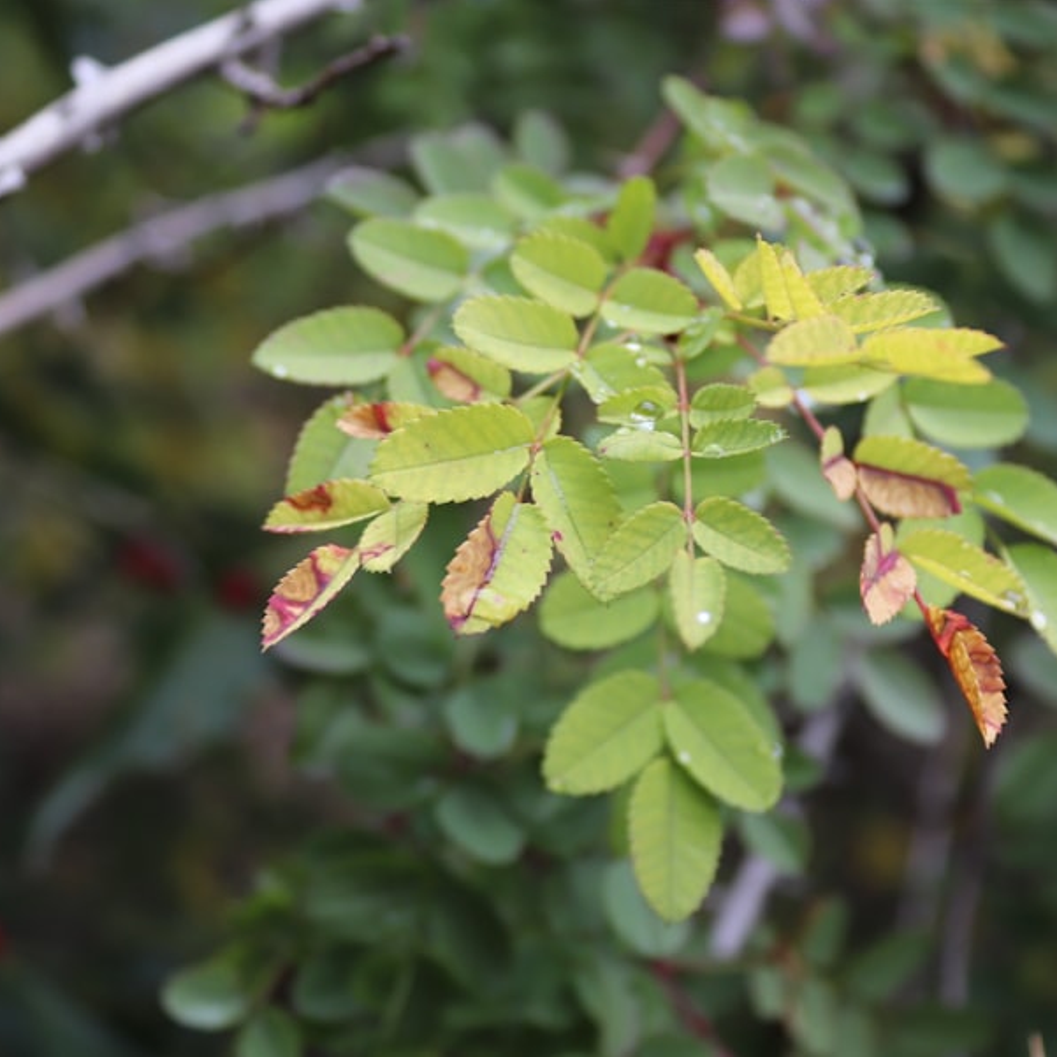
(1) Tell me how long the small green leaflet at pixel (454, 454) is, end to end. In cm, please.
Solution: Approximately 1.7 centimetres.
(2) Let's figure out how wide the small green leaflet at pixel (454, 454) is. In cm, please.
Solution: Approximately 0.9 centimetres.
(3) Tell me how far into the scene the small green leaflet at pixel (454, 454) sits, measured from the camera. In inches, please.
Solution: Approximately 8.3 inches.
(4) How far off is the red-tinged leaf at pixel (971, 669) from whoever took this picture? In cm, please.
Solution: Approximately 20.6 centimetres.
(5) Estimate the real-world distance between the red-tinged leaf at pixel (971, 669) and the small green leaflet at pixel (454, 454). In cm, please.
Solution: Approximately 5.7 centimetres.
